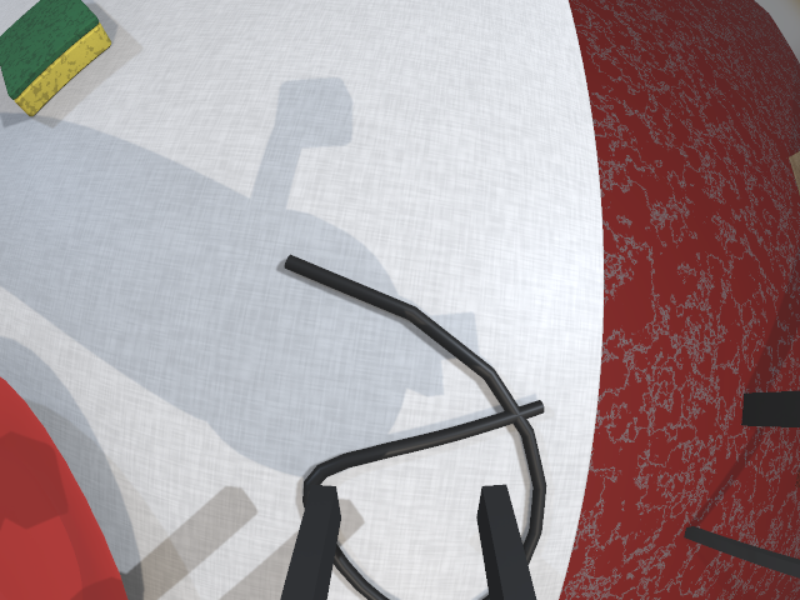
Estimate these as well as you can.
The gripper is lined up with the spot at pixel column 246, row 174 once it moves 69 mm to the left and 80 mm up.
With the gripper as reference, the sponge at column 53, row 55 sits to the left.
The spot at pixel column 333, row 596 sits 120 mm from the camera.
